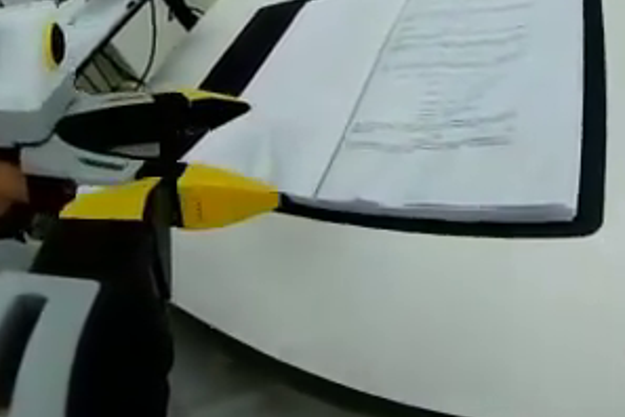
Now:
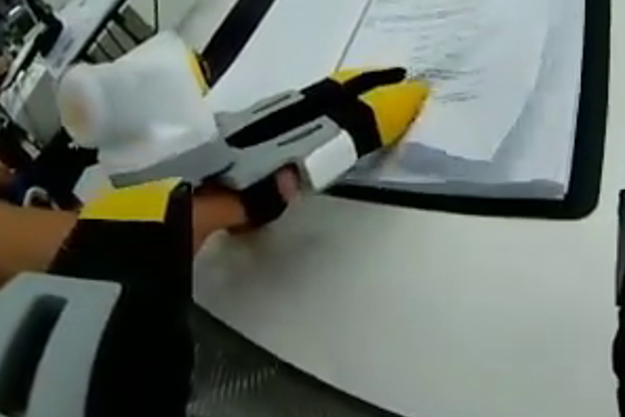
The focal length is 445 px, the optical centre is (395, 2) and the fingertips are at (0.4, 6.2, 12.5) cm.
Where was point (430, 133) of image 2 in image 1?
[442, 169]
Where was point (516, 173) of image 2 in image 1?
[527, 200]
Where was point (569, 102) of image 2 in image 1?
[573, 140]
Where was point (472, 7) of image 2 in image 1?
[480, 60]
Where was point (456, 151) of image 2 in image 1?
[468, 184]
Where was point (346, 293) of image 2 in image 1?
[363, 308]
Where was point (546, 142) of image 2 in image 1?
[553, 173]
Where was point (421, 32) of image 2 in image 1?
[433, 78]
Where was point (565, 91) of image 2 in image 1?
[569, 131]
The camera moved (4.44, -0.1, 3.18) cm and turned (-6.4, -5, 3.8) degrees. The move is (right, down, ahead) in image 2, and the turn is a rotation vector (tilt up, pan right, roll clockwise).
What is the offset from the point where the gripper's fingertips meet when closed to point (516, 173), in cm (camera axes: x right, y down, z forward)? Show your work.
Match in image 1: (527, 200)
Lens distortion: too large to triangulate
Estimated depth ≈ 19.4 cm
Right of the camera ≈ 5.7 cm
Down from the camera ≈ 8.1 cm
Offset = (right, down, depth) - fingertips = (5.7, 8.1, 19.4) - (0.4, 6.2, 12.5) = (5.3, 1.9, 6.9) cm
Between the fingers? no
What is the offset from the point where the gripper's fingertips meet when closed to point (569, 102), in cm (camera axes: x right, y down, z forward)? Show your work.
Match in image 1: (573, 140)
Lens distortion: too large to triangulate
Estimated depth ≈ 20.9 cm
Right of the camera ≈ 8.7 cm
Down from the camera ≈ 5.1 cm
Offset = (right, down, depth) - fingertips = (8.7, 5.1, 20.9) - (0.4, 6.2, 12.5) = (8.3, -1.1, 8.4) cm
Between the fingers? no
